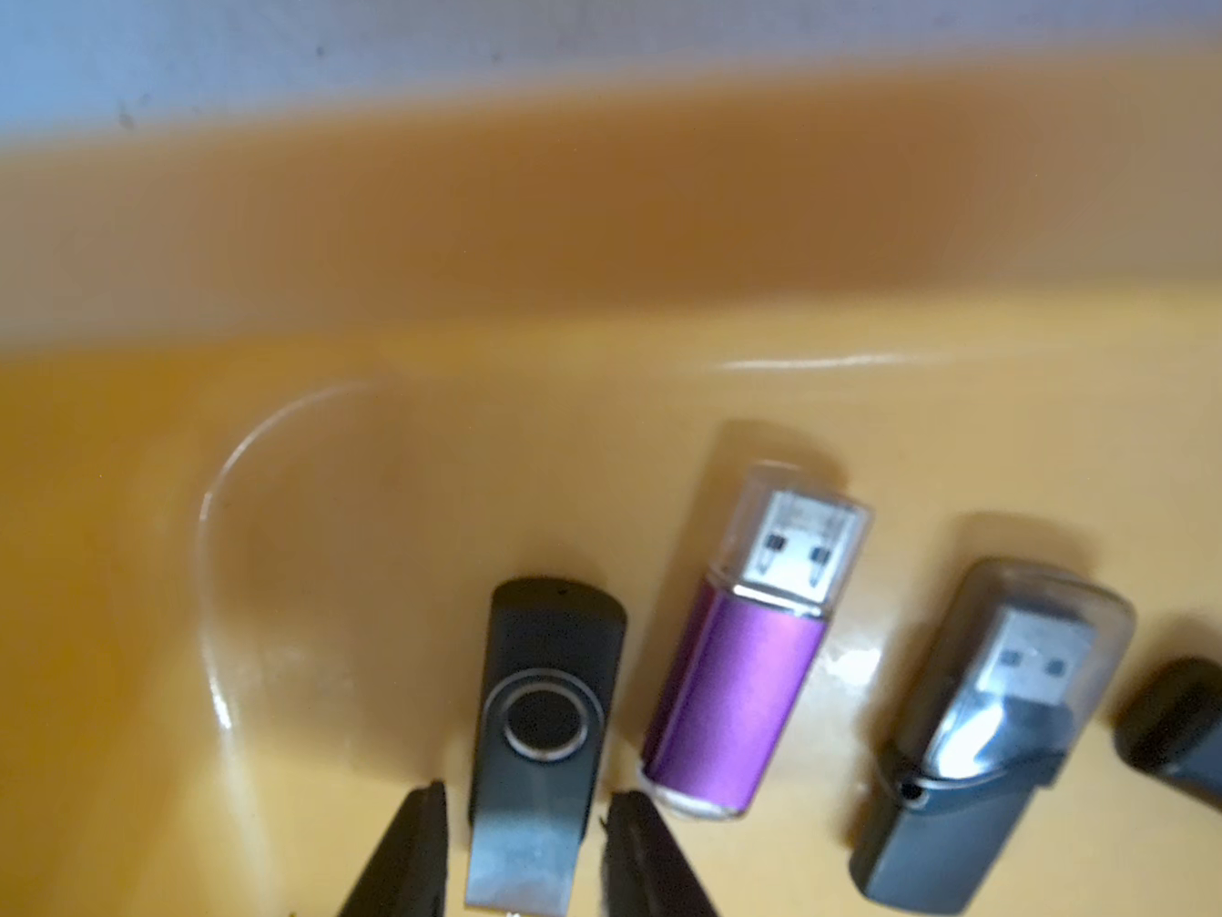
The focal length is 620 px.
**Question:** What's the minimum gripper opening that fits around the purple drive seen at (x=776, y=574) (millimetres)?
**Answer:** 17

**Question:** what length is the purple drive seen at (x=776, y=574)
(in millimetres)
**Answer:** 49

